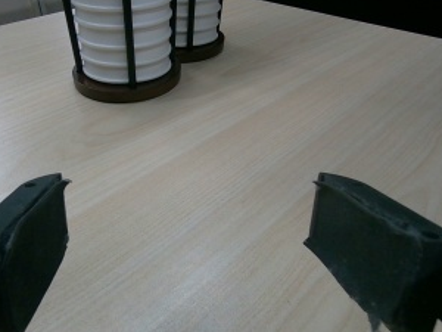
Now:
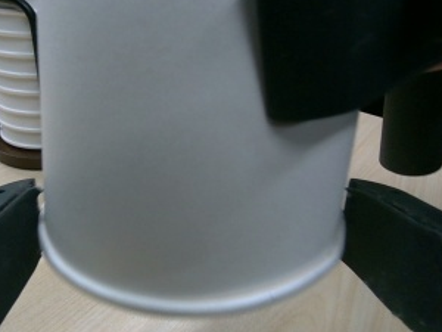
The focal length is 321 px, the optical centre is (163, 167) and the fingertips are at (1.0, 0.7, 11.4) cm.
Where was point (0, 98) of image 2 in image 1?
[84, 33]
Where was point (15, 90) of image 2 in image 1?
[101, 25]
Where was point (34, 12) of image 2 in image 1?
out of view
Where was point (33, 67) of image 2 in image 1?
[119, 0]
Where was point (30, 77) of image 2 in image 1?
[117, 11]
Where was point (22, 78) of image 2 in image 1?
[109, 12]
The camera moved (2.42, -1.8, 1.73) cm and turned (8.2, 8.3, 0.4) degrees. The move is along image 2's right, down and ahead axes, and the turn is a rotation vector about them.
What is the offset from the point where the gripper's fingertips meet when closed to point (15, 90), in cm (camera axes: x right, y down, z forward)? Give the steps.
In image 1: (101, 25)
Lens distortion: small
Corrected for the turn = (101, 25) rotated by (-8.2, -8.3, -0.4) degrees = (55, 73)
Disparity in x = 55 - 15 = 40 px
Pixels from centre = 55 - 163 = -108 px
Depth = (focal length * move right - pixels from centre * move ahead) / disparity = (321 * 2.42 - (-108) * 1.73) / 40 = (776.82 - (-186.84)) / 40 = 963.66 / 40 = 24.1 cm
Right of the camera = (x - centre x) * depth / focal length = (15 - 163) * 24.1 / 321 = -11.1 cm
Down from the camera = (y - centre y) * depth / focal length = (90 - 167) * 24.1 / 321 = -5.8 cm
Offset = (right, down, depth) - fingertips = (-11.1, -5.8, 24.1) - (1.0, 0.7, 11.4) = (-12.1, -6.5, 12.7) cm
Would the fingertips close on that exact spot? no
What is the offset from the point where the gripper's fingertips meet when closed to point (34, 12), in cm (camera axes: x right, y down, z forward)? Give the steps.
In image 1: out of view, so can't triangulate
Estimated depth ≈ 21.0 cm
Right of the camera = (x - centre x) * depth / focal length = (34 - 163) * 21.0 / 321 = -8.4 cm
Down from the camera = (y - centre y) * depth / focal length = (12 - 167) * 21.0 / 321 = -10.1 cm
Offset = (right, down, depth) - fingertips = (-8.4, -10.1, 21.0) - (1.0, 0.7, 11.4) = (-9.4, -10.8, 9.6) cm
Would the fingertips close on that exact spot? no
